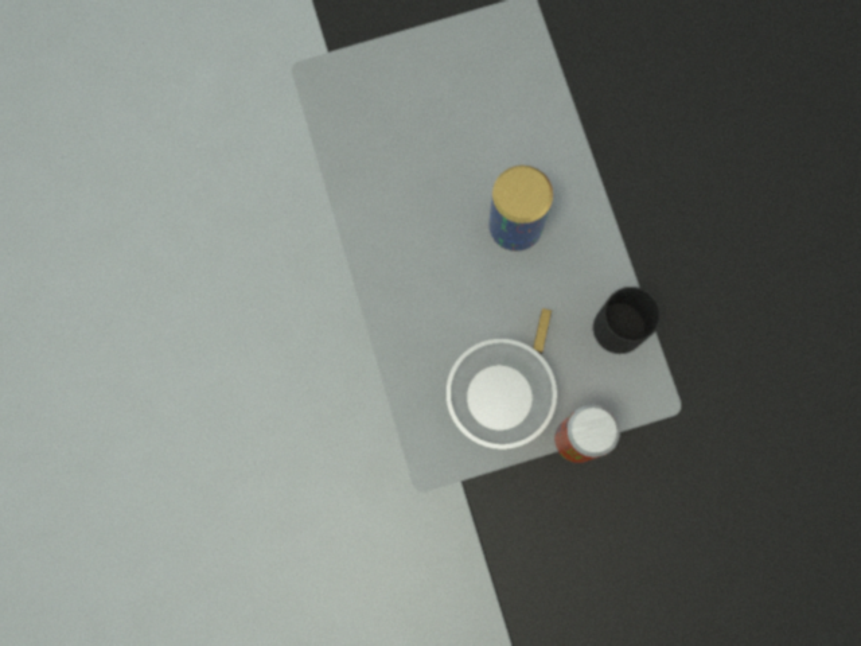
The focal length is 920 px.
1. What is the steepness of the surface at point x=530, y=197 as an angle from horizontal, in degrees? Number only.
0
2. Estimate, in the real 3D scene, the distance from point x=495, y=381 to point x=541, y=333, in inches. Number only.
3.1
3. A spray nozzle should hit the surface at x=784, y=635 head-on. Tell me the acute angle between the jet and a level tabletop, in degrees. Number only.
90
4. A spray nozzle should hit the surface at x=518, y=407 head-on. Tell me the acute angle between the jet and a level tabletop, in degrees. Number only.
90
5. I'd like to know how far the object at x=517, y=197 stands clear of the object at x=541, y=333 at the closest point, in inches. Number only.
3.0
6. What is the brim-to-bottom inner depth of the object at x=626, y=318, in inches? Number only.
3.1
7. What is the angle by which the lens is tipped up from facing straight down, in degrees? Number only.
11
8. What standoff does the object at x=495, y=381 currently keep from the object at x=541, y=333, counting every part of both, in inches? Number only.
0.5
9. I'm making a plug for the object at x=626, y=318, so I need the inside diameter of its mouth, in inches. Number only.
2.3
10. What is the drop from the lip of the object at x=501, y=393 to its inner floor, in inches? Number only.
1.7
